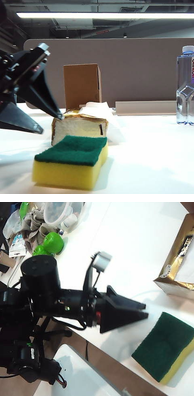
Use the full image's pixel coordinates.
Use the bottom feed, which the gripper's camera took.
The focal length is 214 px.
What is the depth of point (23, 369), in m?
0.513
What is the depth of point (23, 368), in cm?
51.2
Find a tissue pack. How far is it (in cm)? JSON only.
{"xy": [189, 261], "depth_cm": 33.9}
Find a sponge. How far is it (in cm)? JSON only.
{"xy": [165, 345], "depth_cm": 36.3}
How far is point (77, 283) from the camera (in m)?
0.697
